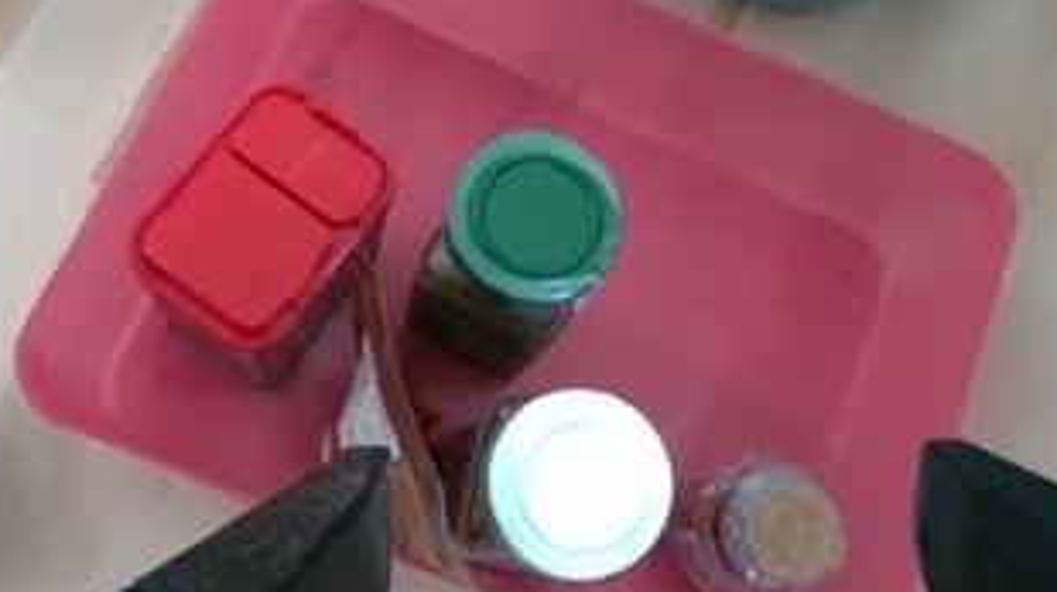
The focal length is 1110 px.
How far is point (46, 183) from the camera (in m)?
0.356
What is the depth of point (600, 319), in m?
0.385
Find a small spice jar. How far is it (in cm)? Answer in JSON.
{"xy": [761, 528], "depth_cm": 32.0}
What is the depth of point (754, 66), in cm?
35.5
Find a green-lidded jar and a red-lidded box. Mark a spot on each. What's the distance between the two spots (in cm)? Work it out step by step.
Green-lidded jar: pixel (525, 248), depth ≈ 27.1 cm
Red-lidded box: pixel (258, 234), depth ≈ 28.4 cm
Difference across the image ≈ 6.9 cm
Depth difference = 28.4 - 27.1 = 1.3 cm
Distance = √(difference across the image² + depth difference²) = √(6.9² + 1.3²) = 7.0 cm
